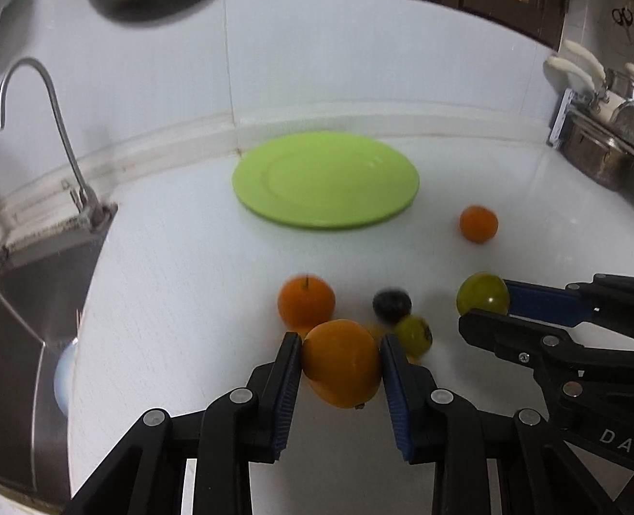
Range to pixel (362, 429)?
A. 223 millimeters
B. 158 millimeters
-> B. 158 millimeters
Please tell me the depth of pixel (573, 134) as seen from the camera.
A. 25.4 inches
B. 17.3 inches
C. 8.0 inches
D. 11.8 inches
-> B. 17.3 inches
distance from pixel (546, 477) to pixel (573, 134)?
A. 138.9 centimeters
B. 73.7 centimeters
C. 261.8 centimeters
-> B. 73.7 centimeters
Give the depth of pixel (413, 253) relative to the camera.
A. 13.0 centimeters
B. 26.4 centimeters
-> B. 26.4 centimeters
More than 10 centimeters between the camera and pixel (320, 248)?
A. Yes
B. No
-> A. Yes
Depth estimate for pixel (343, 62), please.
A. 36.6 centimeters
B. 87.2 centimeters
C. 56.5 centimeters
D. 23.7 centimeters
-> A. 36.6 centimeters
